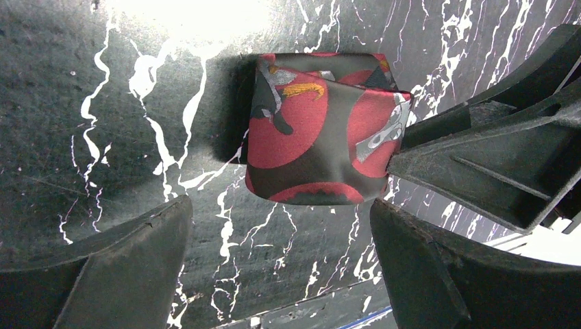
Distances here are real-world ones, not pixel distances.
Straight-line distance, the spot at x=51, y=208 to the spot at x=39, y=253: 1 in.
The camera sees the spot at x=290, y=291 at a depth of 11 in.
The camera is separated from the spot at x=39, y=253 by 6 in.
